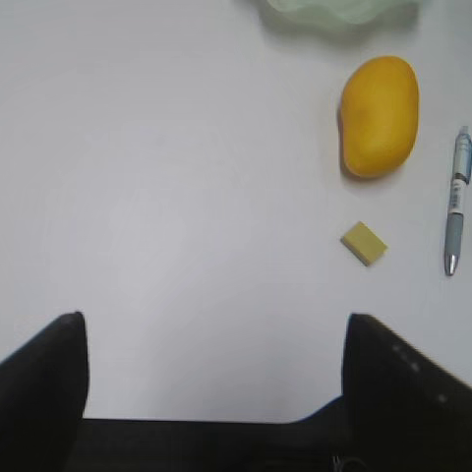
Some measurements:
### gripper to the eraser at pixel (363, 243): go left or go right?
Going by the photo, right.

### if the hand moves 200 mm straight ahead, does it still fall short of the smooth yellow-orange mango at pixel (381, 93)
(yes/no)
yes

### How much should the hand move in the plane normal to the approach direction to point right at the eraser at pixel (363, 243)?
It's 13 cm right and 9 cm down in the gripper's frame.

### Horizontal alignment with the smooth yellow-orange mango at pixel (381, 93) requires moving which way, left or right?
That's right.

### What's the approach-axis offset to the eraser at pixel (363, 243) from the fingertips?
27 cm from the fingertips.

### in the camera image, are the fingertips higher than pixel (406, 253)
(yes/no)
No.

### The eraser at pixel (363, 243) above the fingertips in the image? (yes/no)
Yes.

